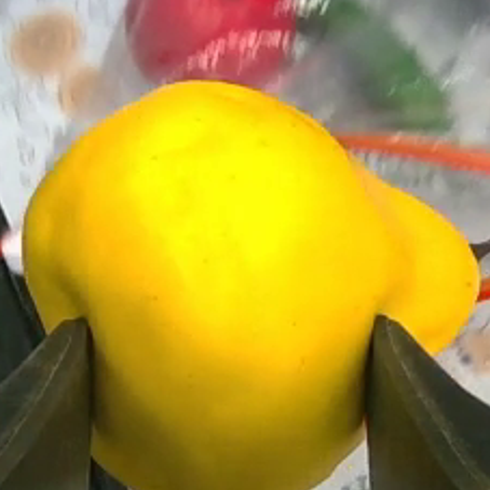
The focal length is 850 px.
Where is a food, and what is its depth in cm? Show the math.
Pixel: (208, 16)
Endpoints: (126, 6), (286, 6)
Apparent size = 286 - 126 = 160 px
Real size ≈ 6.9 cm
Distance = focal length * real size / apparent size = 850 * 6.9 / 160 = 36.7 cm
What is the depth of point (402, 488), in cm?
10.5
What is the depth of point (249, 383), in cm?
12.7
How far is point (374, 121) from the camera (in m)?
0.380
